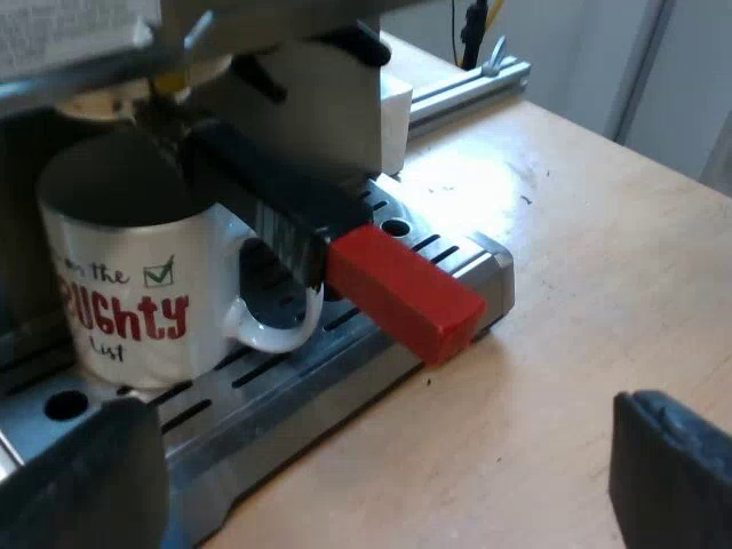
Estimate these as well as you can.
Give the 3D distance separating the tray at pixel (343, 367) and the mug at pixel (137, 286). Approx. 11.7 centimeters
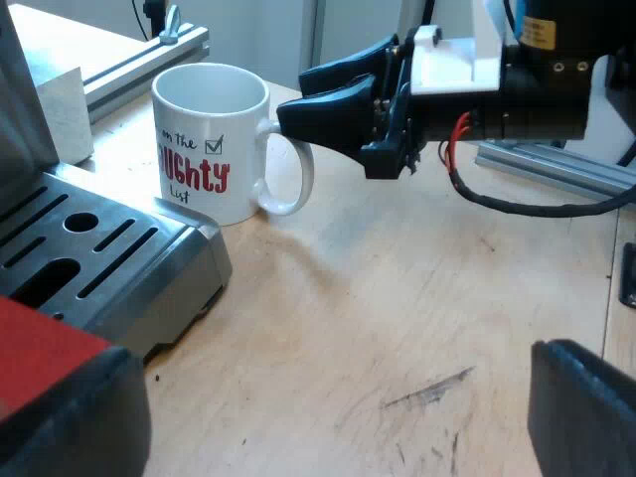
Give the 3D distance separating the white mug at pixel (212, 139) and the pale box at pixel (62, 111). Approx. 13.4 centimeters
